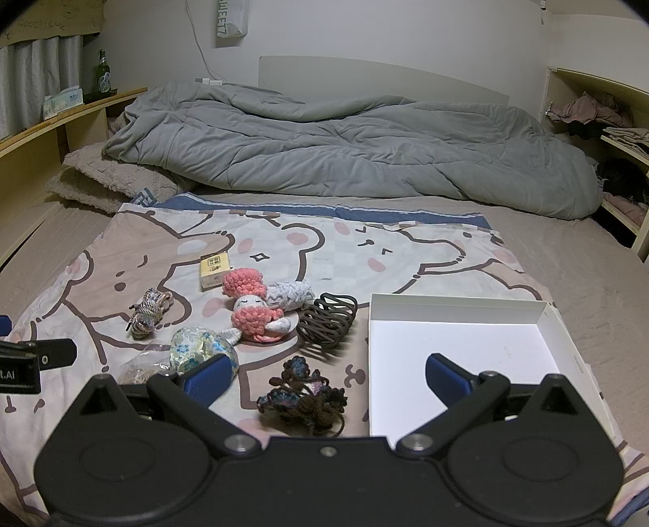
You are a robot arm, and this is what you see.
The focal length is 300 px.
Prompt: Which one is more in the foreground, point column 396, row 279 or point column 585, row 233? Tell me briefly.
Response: Closer: point column 396, row 279

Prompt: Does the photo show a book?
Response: Nope.

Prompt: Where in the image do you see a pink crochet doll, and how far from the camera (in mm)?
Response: column 254, row 310, 380mm

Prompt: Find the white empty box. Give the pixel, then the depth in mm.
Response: column 467, row 341, 380mm

